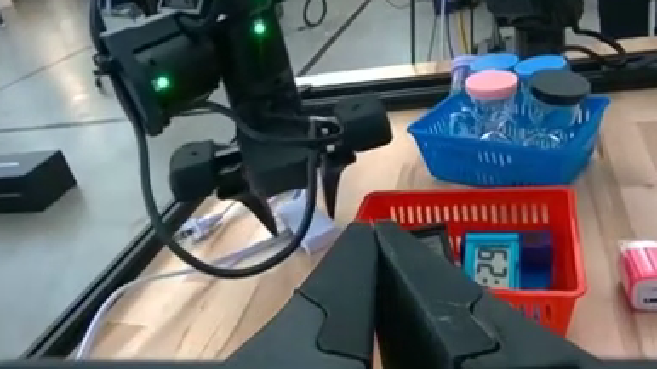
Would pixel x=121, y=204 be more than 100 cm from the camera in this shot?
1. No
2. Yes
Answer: 2. Yes
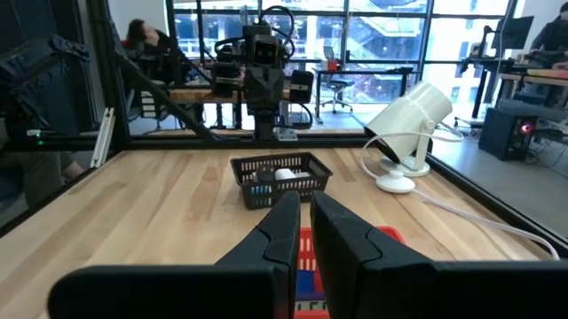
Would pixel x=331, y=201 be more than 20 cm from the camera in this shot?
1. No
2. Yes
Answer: 1. No
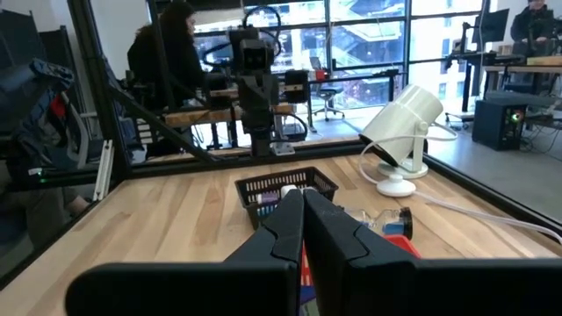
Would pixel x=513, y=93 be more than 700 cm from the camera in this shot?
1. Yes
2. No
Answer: 2. No
